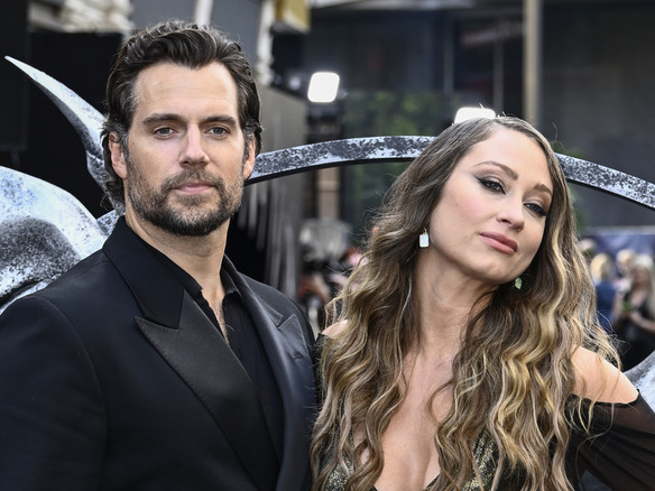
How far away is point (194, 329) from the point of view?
2252 mm

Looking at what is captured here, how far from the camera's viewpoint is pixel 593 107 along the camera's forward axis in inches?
1299

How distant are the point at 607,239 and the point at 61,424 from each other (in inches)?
671

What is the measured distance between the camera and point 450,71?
34.5m

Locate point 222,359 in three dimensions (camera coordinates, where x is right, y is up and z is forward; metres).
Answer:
(-0.21, -0.22, 2.25)

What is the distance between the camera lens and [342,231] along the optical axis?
801 inches

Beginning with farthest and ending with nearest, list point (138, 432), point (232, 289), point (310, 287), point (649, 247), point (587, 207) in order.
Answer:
1. point (587, 207)
2. point (649, 247)
3. point (310, 287)
4. point (232, 289)
5. point (138, 432)

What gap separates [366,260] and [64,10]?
9420mm

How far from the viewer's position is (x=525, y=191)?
2495 mm

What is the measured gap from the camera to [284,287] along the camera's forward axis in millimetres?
8381

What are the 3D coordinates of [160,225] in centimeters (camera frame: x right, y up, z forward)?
(-33, 4, 228)

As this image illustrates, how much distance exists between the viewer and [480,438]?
2439 millimetres

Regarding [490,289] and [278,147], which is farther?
[278,147]

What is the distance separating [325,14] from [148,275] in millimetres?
33908

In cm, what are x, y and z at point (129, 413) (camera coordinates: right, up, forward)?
(-36, -31, 209)

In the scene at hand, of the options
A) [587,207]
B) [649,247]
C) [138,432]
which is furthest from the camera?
[587,207]

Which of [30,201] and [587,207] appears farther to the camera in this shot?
[587,207]

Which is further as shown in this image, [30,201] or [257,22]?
[257,22]

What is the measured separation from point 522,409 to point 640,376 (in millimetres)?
539

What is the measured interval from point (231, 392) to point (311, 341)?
593mm

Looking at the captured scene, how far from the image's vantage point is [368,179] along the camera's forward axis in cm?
2727

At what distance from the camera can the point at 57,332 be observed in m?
2.06

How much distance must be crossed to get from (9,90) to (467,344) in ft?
14.1
